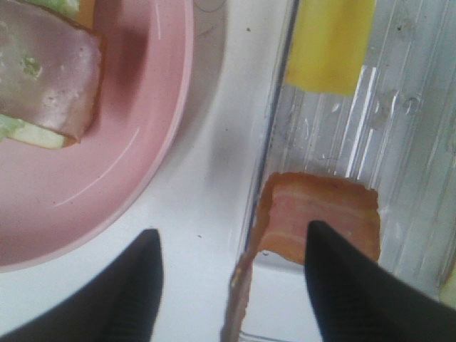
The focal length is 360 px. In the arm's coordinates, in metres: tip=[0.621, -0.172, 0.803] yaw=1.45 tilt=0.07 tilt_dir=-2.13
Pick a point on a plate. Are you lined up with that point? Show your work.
Plate: at (62, 196)
Spot straight below the gripper: (233, 181)
Offset right in the image ≈ -0.083 m
Offset up in the image ≈ -0.007 m
Image right, in the arm's axes = (cos(yaw), sin(yaw)) = (cos(1.45), sin(1.45)) = (0.121, 0.993)
Image up, in the arm's axes = (-sin(yaw), cos(yaw)) = (-0.993, 0.121)
Move = offset right · image right + offset up · image up = -0.083 · (0.121, 0.993) + (-0.007) · (-0.993, 0.121) = (-0.003, -0.083) m
New position = tip + move = (0.621, -0.172) + (-0.003, -0.083) = (0.618, -0.255) m
Distance to move = √((-0.003)² + (-0.083)²) = 0.083 m
Lined up (within 0.02 m)? 0.083 ≥ 0.02, so no
